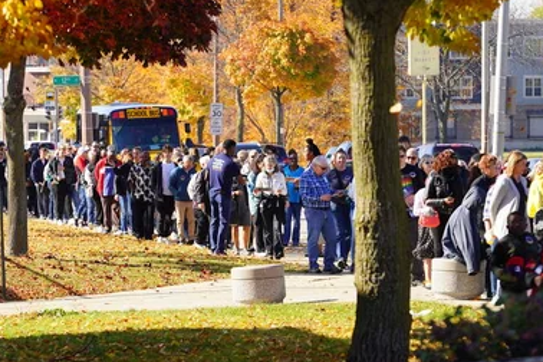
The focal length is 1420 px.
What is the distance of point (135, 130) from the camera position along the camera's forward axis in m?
45.8

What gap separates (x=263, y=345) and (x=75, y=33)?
7.38 m

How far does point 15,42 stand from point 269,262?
11390 mm

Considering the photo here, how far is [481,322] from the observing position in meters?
7.26

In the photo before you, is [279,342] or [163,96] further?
[163,96]

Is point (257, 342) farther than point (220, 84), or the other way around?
point (220, 84)

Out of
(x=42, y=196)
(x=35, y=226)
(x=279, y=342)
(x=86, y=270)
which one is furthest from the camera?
(x=42, y=196)

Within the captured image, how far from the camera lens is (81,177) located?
108ft

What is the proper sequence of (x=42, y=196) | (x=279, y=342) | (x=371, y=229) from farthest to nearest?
(x=42, y=196) > (x=279, y=342) > (x=371, y=229)

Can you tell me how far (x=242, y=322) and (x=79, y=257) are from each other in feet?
30.5

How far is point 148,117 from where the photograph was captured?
151 feet

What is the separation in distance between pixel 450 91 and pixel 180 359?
57389 millimetres

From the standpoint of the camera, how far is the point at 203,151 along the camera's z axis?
4170 centimetres

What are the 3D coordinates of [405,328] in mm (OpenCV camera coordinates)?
(847, 929, 9022)

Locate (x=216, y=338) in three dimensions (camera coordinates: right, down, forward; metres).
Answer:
(-0.49, 1.38, 12.51)

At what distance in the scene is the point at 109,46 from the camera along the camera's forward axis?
1896 cm

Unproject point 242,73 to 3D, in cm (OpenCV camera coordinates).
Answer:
(-105, -382, 5083)

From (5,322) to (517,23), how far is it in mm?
68663

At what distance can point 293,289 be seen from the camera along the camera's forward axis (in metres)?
18.6

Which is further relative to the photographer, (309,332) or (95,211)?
(95,211)

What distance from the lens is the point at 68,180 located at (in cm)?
3453

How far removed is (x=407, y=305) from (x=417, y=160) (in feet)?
37.2

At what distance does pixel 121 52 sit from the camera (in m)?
19.5
